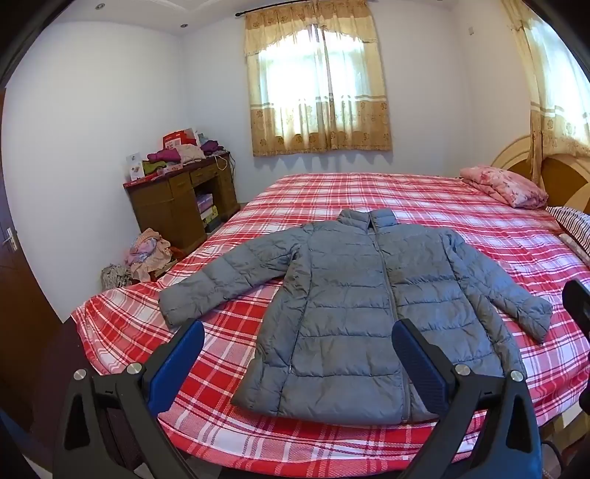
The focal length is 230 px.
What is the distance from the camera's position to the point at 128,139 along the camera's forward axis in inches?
58.90

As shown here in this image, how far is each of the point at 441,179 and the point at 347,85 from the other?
1363 millimetres

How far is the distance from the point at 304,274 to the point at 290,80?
2.298 metres

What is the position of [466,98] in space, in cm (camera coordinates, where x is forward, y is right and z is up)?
(145.2, 172.4, 155.2)

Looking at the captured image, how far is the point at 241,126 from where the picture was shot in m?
2.263

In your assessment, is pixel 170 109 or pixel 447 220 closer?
pixel 447 220

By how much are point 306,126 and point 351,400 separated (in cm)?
238.2

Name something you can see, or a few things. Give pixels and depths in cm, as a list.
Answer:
- gray puffy jacket (353, 313): 39.7 cm
- brown desk (177, 206): 171.5 cm
- bed (460, 206): 87.2 cm

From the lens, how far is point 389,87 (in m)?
1.714

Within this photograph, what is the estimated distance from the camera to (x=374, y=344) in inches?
13.07

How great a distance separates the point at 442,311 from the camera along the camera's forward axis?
360mm

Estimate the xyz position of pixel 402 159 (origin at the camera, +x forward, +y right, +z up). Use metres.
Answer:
(2.053, 1.082, 0.947)

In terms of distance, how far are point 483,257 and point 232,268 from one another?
2.159 ft

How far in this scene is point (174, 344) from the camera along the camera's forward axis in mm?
92

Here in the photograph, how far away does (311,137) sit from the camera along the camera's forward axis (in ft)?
7.103

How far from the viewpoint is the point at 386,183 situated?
4.088 ft

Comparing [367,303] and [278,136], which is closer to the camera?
[367,303]

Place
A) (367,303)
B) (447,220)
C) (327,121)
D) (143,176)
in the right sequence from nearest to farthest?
(367,303)
(447,220)
(143,176)
(327,121)
